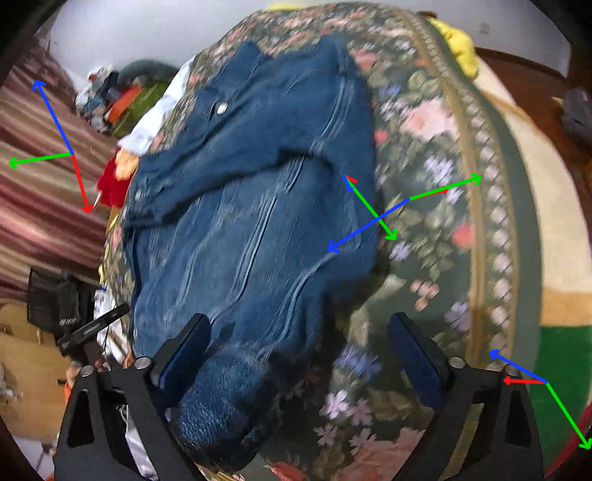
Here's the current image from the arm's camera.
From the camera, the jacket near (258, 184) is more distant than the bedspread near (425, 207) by 71 mm.
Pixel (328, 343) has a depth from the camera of 154 mm.
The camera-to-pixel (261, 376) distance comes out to 102 mm.
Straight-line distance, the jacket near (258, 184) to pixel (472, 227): 198 mm.
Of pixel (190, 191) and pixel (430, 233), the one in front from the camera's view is pixel (430, 233).
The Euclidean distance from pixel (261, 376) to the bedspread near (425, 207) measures 159 mm.
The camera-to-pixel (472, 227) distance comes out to 129 mm.
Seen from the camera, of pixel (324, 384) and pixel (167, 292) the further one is pixel (167, 292).
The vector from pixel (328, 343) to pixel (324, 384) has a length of 32 mm.
